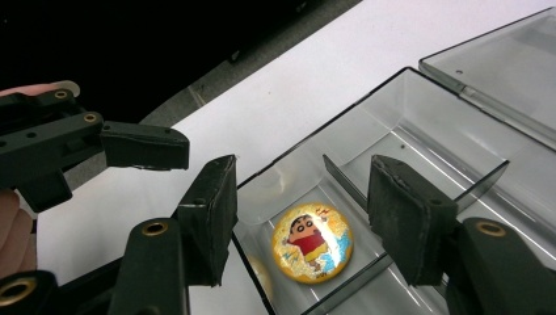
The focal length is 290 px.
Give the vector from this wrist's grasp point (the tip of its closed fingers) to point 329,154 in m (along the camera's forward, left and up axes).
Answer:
(0.048, -0.021, 0.008)

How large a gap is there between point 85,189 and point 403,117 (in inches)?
10.32

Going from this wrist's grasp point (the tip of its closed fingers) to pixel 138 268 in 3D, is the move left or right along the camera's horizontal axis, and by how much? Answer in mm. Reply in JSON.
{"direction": "left", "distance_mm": 31}

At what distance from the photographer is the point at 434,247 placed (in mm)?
61

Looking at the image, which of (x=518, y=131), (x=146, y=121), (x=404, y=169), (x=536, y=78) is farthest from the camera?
(x=146, y=121)

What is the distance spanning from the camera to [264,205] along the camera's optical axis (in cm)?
16.2

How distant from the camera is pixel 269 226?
0.566ft

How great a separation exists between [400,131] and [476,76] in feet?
0.184

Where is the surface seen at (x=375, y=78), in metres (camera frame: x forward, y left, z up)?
(0.208, -0.072, 0.058)

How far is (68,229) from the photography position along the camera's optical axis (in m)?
0.229

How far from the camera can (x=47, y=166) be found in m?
0.123

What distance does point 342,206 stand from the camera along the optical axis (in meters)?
0.162

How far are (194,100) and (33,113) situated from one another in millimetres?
1162

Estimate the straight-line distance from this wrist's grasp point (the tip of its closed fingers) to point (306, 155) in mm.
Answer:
38

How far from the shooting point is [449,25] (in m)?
0.211

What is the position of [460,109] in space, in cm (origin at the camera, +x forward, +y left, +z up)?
(13.0, -8.4, 2.2)

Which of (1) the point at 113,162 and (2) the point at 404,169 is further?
(1) the point at 113,162

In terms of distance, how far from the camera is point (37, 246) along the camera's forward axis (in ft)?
0.754

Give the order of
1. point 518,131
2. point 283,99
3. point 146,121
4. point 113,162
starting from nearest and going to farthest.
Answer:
point 518,131, point 113,162, point 283,99, point 146,121

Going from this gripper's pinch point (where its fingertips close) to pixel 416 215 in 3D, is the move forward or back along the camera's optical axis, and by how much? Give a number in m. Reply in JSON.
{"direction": "back", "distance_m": 0.051}

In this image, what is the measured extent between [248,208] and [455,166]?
114 millimetres

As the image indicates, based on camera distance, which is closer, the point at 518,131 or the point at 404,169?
the point at 404,169

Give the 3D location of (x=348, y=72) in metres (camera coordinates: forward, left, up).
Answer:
(0.220, -0.055, 0.065)

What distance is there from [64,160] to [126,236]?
3.86 inches

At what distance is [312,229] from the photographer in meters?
0.153

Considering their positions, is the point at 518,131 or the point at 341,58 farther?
the point at 341,58
